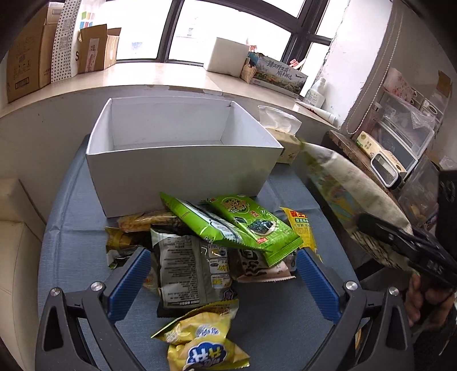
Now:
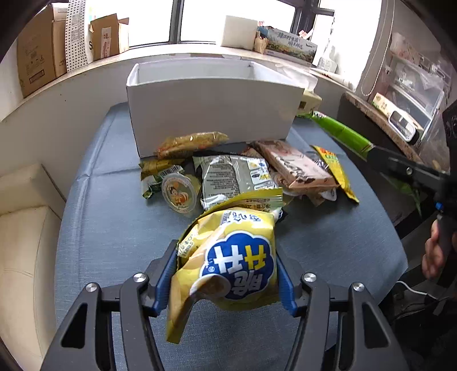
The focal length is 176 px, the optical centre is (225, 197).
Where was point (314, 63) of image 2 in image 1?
[301, 94]
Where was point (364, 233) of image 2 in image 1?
hidden
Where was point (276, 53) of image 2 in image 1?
[263, 83]
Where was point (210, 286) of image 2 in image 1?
moved
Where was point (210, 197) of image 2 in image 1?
[168, 286]
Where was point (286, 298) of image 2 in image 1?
on the gripper
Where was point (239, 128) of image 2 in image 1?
[206, 191]
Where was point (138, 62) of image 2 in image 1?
[115, 91]
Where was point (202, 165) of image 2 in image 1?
[161, 245]
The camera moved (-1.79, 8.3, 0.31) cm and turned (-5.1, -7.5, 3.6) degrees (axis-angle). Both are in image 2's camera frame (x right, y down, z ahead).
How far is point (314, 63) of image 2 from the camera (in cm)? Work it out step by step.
Match in image 1: (301, 94)
Lens distortion: too large to triangulate
Estimated depth ≈ 66.5 cm
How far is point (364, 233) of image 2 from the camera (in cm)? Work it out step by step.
Match in image 1: hidden, so can't triangulate
Estimated depth ≈ 22.0 cm
